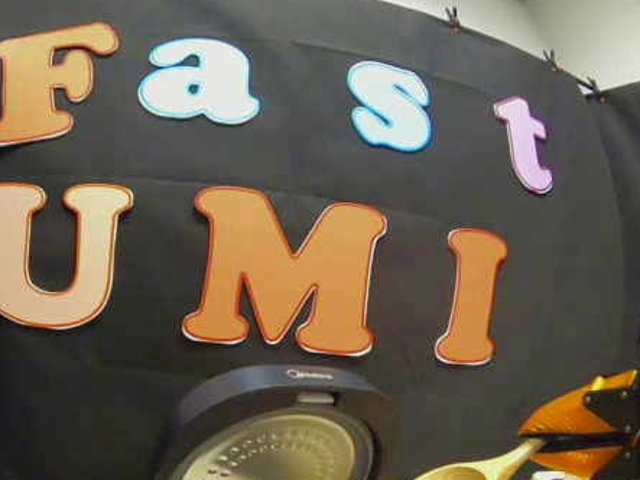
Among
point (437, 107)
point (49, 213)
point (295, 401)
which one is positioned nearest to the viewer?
point (295, 401)

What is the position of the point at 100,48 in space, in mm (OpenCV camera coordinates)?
(-399, -487, 845)

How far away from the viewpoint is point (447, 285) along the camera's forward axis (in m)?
0.97

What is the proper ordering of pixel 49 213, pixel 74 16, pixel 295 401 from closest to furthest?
pixel 295 401 → pixel 49 213 → pixel 74 16

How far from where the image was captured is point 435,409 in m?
0.93

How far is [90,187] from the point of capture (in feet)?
2.58

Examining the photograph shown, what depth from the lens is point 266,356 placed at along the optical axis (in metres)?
0.84

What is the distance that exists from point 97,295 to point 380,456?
2.025 ft

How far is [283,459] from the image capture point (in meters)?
0.37

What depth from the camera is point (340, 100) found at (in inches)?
38.09

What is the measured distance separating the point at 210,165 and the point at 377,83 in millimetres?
457

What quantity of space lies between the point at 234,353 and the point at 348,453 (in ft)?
1.55

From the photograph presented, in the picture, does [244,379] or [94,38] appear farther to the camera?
[94,38]

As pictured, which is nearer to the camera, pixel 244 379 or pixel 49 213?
pixel 244 379

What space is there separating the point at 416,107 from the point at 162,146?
1.905ft

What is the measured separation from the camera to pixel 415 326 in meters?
0.94

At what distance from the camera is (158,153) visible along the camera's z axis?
0.84m

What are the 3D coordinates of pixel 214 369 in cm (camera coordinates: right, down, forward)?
(-18.9, 27.0, 80.8)

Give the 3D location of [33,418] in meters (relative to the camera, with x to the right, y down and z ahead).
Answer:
(-0.551, 0.405, 0.721)

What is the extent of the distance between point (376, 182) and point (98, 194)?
548 millimetres

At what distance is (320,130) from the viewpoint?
93.8 centimetres

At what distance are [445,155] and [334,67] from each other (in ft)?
1.02

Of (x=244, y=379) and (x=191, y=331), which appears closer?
(x=244, y=379)
